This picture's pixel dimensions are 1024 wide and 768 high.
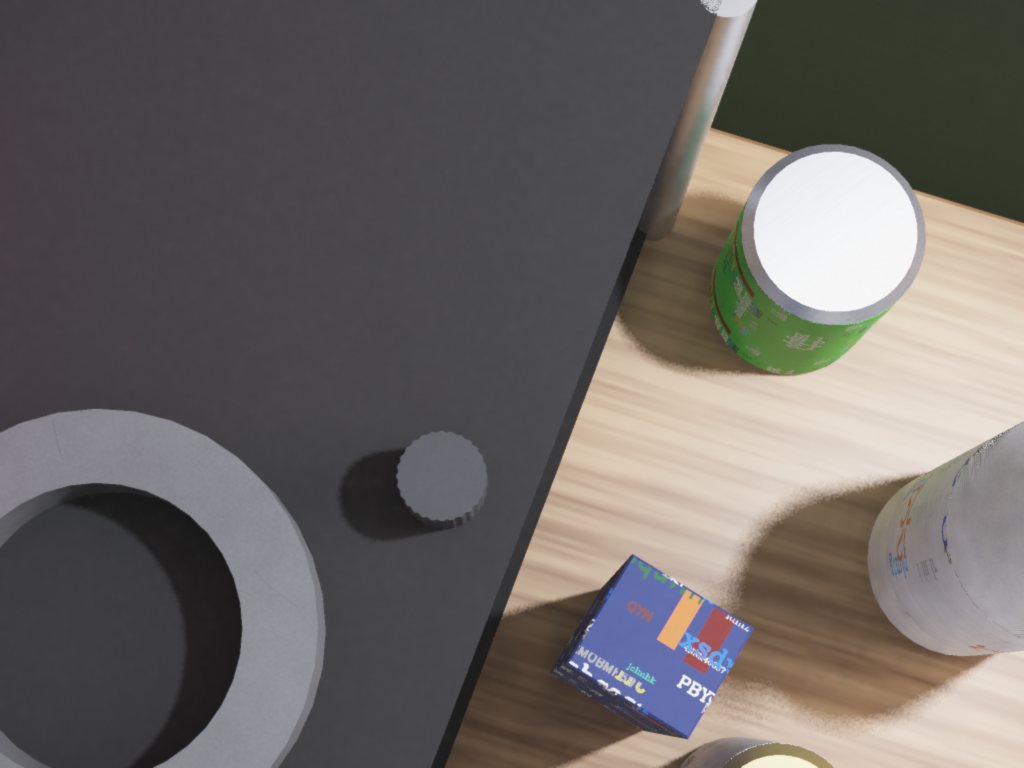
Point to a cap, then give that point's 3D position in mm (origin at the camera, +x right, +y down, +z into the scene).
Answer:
[442,479], at (-18, 25, 535)

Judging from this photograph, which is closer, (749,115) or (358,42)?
(358,42)

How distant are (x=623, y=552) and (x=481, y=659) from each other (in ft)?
0.238

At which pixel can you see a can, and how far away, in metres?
[816, 258], 0.736 metres

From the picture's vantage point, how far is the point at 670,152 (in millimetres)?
727

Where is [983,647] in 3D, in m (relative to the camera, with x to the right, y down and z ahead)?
(0.172, 0.096, 0.759)

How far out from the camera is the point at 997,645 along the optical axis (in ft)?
2.416

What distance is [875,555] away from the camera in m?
0.824

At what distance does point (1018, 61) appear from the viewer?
4.776ft

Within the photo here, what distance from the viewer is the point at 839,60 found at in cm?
156.4

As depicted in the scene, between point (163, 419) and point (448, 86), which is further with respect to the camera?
point (448, 86)

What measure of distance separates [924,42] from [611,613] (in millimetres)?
931

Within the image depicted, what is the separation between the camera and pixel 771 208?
739 mm

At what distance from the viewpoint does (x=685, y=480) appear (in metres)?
0.847

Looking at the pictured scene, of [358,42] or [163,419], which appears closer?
[163,419]

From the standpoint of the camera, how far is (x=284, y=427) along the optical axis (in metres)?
0.562

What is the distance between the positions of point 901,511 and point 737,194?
0.158 meters

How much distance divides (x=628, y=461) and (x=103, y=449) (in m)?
0.347

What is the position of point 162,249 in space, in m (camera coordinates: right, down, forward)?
(-0.096, -0.037, 0.569)
